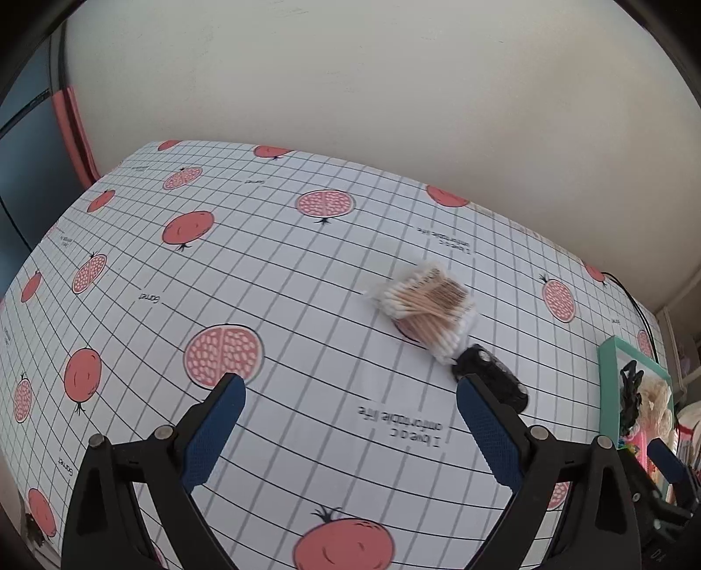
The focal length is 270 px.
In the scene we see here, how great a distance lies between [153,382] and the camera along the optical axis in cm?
17.7

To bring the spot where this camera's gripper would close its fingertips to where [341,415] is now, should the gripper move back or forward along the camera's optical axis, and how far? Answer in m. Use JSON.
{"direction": "forward", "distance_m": 0.054}

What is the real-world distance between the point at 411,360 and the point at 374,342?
3.4 cm

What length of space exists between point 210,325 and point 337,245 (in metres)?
0.150

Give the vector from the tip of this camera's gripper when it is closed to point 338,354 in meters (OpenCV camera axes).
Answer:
(-0.008, 0.007, 0.081)

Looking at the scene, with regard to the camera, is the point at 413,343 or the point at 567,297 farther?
the point at 567,297

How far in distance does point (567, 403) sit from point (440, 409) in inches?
6.00

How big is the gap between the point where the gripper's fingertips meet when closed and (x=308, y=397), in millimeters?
76

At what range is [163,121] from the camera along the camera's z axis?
48.4 cm

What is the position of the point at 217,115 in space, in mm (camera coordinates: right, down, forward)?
(-296, -418, 444)

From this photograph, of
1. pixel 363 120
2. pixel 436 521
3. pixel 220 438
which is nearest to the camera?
pixel 220 438

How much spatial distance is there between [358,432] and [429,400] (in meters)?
0.062

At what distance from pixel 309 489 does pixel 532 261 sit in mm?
364

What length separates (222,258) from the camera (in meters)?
0.256

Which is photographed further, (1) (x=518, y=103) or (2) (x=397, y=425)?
(1) (x=518, y=103)

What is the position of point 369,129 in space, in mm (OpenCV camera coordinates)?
(34, -293, 390)

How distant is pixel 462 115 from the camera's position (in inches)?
12.31

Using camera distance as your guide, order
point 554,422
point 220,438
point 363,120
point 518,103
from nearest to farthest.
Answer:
point 220,438 → point 554,422 → point 518,103 → point 363,120

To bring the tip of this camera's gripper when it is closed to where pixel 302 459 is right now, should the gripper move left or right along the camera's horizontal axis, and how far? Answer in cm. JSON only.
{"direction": "left", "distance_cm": 3.3}

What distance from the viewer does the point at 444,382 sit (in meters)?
0.204

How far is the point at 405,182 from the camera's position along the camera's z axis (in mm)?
357

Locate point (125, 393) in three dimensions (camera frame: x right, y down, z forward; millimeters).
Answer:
(-197, 81, 166)

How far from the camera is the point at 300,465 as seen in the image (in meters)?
0.161

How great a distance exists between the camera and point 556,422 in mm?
183

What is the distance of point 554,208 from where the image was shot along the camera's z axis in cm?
35.1

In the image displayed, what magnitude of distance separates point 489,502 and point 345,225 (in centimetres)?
30.8

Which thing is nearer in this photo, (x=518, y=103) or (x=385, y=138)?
(x=518, y=103)
